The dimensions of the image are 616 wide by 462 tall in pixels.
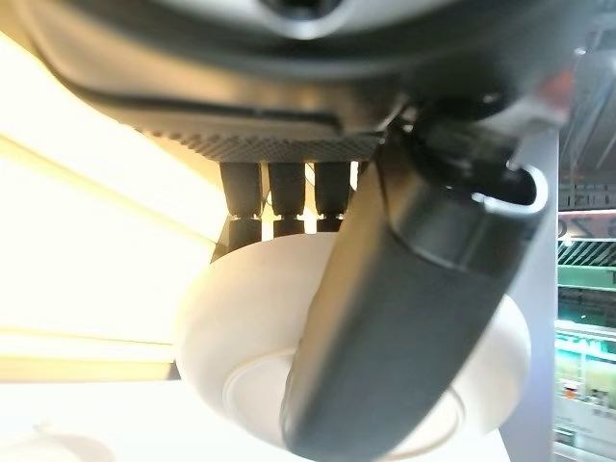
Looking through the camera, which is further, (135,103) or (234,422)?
(234,422)

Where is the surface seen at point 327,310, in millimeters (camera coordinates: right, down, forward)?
(2, 16, 72)

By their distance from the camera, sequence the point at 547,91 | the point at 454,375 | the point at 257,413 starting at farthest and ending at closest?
the point at 257,413 > the point at 454,375 > the point at 547,91

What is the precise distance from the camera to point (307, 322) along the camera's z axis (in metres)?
0.086

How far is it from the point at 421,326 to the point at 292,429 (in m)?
0.055

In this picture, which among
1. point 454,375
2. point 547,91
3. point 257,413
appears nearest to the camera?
point 547,91

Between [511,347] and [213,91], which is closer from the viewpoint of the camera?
[213,91]

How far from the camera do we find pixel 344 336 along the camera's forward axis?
0.065 meters

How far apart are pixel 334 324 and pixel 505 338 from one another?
93 mm

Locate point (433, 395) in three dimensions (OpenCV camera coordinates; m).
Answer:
(0.027, 0.037, 0.072)

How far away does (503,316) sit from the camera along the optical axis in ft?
0.376

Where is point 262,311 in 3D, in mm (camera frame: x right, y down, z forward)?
(-19, 22, 96)

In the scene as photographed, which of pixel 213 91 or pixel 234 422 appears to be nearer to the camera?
pixel 213 91

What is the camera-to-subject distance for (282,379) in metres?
0.102

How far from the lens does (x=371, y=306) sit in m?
0.060

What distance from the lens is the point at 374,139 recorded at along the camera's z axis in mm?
70

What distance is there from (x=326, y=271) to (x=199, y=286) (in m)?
0.055

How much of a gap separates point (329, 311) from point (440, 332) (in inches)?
0.98

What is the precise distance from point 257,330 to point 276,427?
0.046m

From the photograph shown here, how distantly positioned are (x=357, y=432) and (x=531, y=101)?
86 millimetres

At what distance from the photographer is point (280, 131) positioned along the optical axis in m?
0.065

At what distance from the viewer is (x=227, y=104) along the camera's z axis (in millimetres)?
57

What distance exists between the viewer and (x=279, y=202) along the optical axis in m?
0.137
